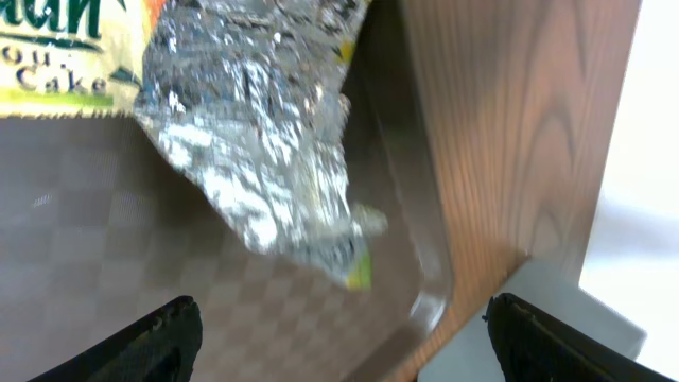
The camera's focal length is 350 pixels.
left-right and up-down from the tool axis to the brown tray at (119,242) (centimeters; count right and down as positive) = [-7.1, -0.9]
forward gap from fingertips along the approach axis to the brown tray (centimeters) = 2.1
